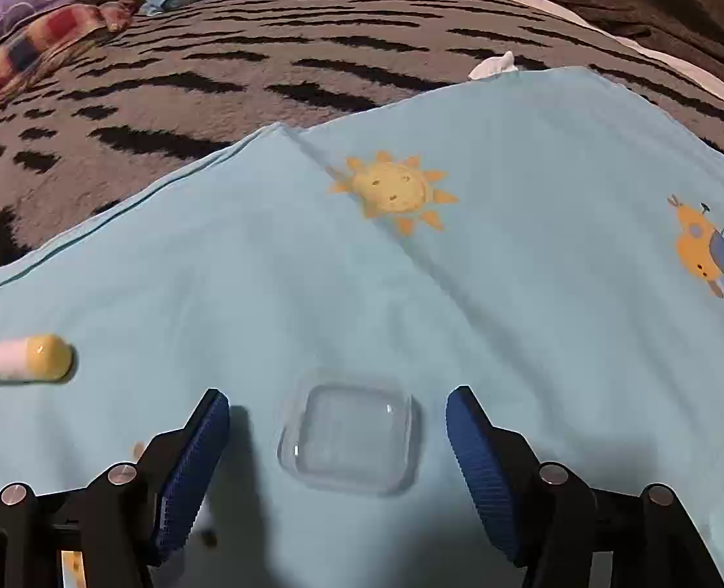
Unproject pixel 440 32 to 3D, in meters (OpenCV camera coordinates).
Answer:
(0.092, -0.289, 0.369)

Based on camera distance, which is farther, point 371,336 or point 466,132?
point 466,132

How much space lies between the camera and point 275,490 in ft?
0.338

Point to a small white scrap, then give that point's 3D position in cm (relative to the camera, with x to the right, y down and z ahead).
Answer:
(491,62), at (11.0, -19.0, 27.8)

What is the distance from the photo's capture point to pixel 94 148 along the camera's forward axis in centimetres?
27.4

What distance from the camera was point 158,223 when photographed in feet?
0.598

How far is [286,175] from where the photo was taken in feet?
0.618

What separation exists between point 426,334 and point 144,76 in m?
0.479

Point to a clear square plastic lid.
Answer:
[349,434]

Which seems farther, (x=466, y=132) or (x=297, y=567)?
(x=466, y=132)

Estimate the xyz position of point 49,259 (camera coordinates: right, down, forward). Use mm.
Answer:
(-181, -21, 181)

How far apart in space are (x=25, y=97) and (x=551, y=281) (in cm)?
111.3

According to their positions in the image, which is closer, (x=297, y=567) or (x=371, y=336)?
(x=297, y=567)

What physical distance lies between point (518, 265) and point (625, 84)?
0.277 metres

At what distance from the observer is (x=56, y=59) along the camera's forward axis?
0.690 meters

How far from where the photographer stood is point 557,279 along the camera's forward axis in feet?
0.475

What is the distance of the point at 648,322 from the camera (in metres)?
0.128

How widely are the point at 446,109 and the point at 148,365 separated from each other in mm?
221

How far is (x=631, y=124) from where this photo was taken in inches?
8.63
